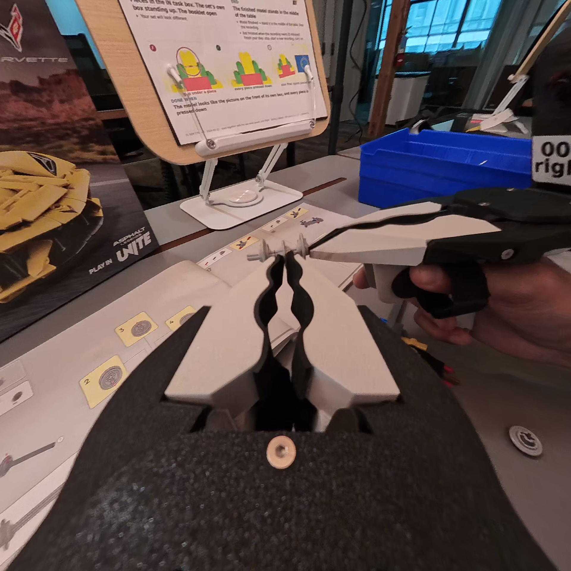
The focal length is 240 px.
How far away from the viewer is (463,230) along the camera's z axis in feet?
0.431

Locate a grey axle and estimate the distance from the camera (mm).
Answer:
(256, 256), 158 mm

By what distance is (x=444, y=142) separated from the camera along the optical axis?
0.505m

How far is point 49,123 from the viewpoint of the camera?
236 mm

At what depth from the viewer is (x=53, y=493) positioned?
0.520 feet

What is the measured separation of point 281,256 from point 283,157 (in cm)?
330.7

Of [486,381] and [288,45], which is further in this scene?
[288,45]

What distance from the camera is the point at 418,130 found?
0.699m

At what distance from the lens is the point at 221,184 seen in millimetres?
2297

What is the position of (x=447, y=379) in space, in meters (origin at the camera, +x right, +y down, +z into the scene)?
(0.141, 0.081, 0.208)

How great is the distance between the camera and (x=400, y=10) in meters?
3.066

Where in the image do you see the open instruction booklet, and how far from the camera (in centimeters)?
[139, 327], 25.7 centimeters

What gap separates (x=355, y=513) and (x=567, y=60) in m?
0.212

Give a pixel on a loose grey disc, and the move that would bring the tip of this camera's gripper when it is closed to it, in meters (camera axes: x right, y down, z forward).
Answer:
(525,445), offset (0.171, 0.128, 0.018)

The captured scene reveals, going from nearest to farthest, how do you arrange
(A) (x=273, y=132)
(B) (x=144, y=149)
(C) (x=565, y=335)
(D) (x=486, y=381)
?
(C) (x=565, y=335), (D) (x=486, y=381), (A) (x=273, y=132), (B) (x=144, y=149)

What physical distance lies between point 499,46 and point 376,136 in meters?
3.707

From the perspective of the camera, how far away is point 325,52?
13.452ft

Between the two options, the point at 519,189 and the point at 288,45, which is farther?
the point at 288,45

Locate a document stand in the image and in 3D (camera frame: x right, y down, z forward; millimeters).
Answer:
[235, 197], at (-106, -185, 504)

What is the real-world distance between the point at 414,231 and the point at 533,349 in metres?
0.138

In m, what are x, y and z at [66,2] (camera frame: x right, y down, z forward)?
(-2.319, -3.000, 2.540)
